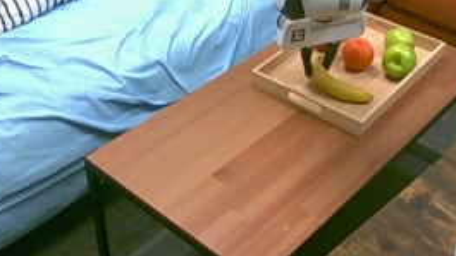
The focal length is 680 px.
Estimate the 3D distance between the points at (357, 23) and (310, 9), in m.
0.246
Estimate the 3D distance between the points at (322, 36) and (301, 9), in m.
0.224
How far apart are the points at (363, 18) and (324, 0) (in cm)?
23.0
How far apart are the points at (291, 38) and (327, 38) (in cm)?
8.7
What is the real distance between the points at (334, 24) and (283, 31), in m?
0.118
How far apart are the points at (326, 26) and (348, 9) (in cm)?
16.7
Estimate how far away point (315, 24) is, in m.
1.444
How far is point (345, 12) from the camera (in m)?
1.299
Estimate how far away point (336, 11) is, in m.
1.285
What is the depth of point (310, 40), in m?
1.462
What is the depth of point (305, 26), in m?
1.435
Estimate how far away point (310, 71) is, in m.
1.525
